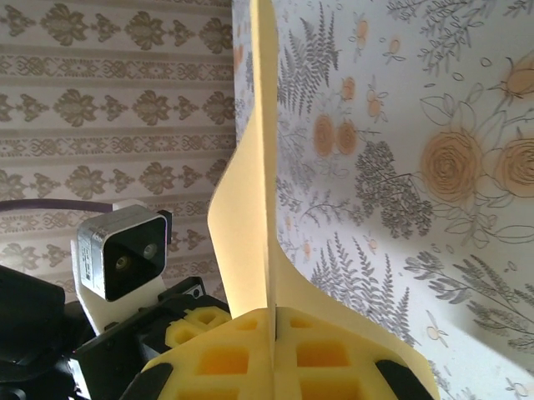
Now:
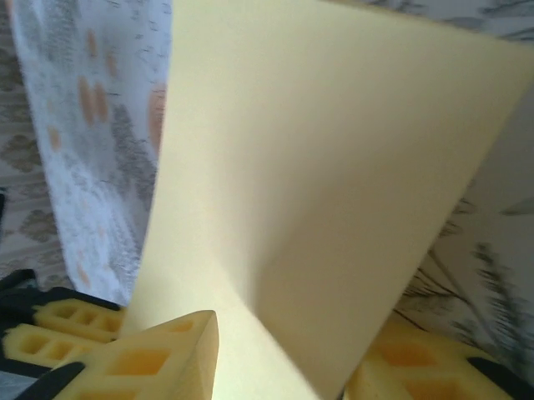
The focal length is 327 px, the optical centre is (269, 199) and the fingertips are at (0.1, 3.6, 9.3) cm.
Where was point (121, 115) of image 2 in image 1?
[377, 150]
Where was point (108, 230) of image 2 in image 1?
[321, 249]
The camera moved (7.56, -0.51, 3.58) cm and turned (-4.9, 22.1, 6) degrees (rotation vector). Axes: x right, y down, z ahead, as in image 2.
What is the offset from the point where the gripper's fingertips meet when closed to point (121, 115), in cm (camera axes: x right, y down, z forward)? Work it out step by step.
Same point in image 1: (377, 150)
Lens distortion: small
Corrected for the turn = (377, 150) rotated by (4.9, -22.1, -6) degrees = (241, 119)
Parallax in x = 241 - 121 = 120 px
Pixels from centre = 241 - 269 = -28 px
Depth = (focal length * move right - pixels from centre * move ahead) / parallax = (327 * 7.56 - (-28) * 3.58) / 120 = (2472.12 - (-100.24)) / 120 = 2572.36 / 120 = 21.4 cm
Right of the camera: about -9.8 cm
Down from the camera: about -5.6 cm
From the fingertips = (right, down, depth) - fingertips = (-9.8, -5.6, 21.4) - (0.1, 3.6, 9.3) = (-9.9, -9.2, 12.1) cm
Would the fingertips close on that exact spot? no
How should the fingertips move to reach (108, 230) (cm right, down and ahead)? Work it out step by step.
Same point in image 1: (321, 249)
Lens distortion: small
Corrected for the turn = (321, 249) rotated by (4.9, -22.1, -6) degrees = (197, 222)
Parallax in x = 197 - 108 = 89 px
Pixels from centre = 197 - 269 = -72 px
Depth = (focal length * move right - pixels from centre * move ahead) / parallax = (327 * 7.56 - (-72) * 3.58) / 89 = (2472.12 - (-257.76)) / 89 = 2729.88 / 89 = 30.7 cm
Right of the camera: about -15.3 cm
Down from the camera: about 2.9 cm
From the fingertips = (right, down, depth) - fingertips = (-15.3, 2.9, 30.7) - (0.1, 3.6, 9.3) = (-15.4, -0.7, 21.4) cm
Would the fingertips close on that exact spot? no
